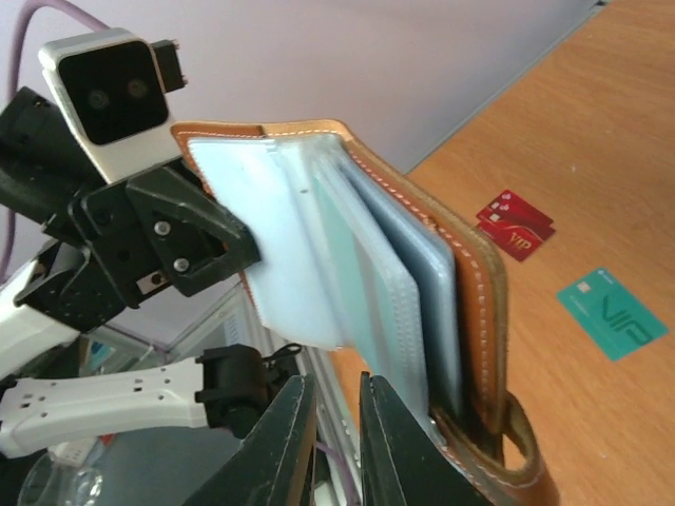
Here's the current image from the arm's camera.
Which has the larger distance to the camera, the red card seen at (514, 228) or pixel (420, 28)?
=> pixel (420, 28)
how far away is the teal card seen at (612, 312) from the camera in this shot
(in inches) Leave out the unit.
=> 15.3
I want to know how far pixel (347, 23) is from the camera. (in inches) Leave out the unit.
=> 23.2
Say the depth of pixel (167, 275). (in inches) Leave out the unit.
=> 9.0
